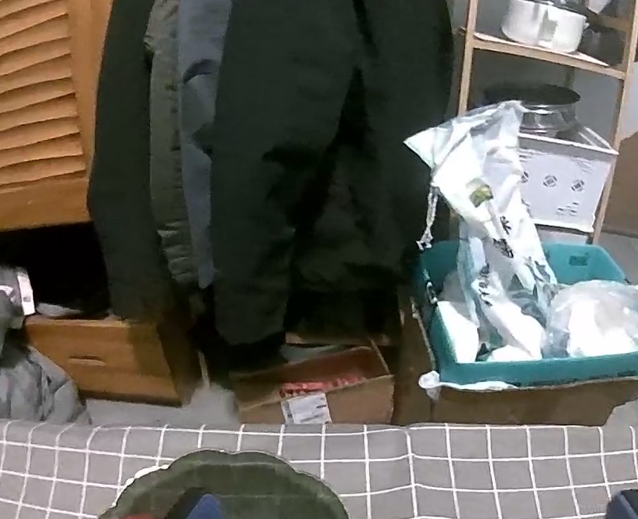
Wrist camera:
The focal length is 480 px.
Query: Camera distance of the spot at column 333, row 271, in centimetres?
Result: approx. 71.3cm
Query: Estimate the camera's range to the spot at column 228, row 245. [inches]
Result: approx. 22.9in
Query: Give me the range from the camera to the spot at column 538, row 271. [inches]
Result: approx. 26.5in
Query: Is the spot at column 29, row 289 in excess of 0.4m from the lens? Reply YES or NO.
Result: YES
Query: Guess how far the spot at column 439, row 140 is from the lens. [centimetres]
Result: approx. 52.5cm
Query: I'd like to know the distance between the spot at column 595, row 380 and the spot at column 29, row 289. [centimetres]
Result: approx. 104.2cm
